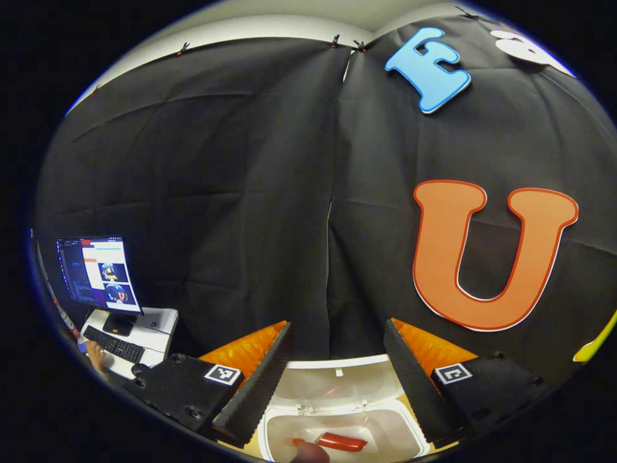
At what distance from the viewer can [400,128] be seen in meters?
0.382

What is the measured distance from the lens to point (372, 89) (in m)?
0.429

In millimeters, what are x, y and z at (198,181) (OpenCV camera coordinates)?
(-329, -166, 529)

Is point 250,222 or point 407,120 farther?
point 250,222

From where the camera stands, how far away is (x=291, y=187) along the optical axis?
56.0cm

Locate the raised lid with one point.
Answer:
[340,382]

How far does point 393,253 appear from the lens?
1.311 feet

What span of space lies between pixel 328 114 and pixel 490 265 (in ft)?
2.023

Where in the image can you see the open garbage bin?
(347, 431)

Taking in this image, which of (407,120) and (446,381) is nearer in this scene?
(446,381)

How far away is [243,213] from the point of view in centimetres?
56.5

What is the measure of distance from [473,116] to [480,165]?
119mm

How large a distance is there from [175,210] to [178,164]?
154 millimetres

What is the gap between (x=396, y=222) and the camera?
1.308 ft

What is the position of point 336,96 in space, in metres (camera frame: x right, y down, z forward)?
(0.066, -0.502, 0.535)

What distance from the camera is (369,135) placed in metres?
0.450

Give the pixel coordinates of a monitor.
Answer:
(99, 273)

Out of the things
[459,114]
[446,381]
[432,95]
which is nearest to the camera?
[446,381]

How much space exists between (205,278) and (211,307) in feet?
0.387

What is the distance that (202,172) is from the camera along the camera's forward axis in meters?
0.526
